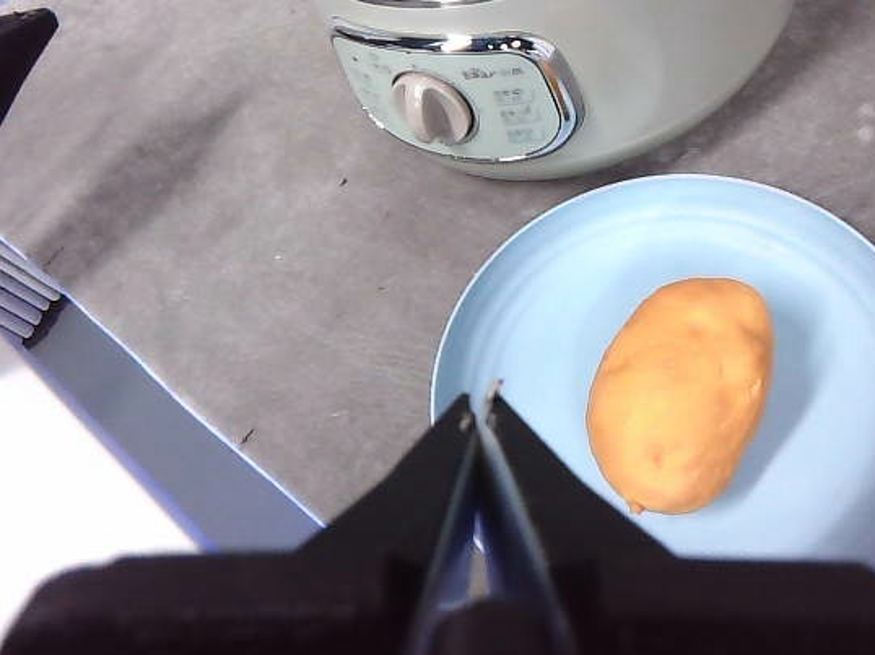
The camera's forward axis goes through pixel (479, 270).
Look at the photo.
Suppose the camera sits at the origin with axes x right, y down, z forward. Where, in centimetres, is the potato?
=> [7.1, 4.0, 25.9]
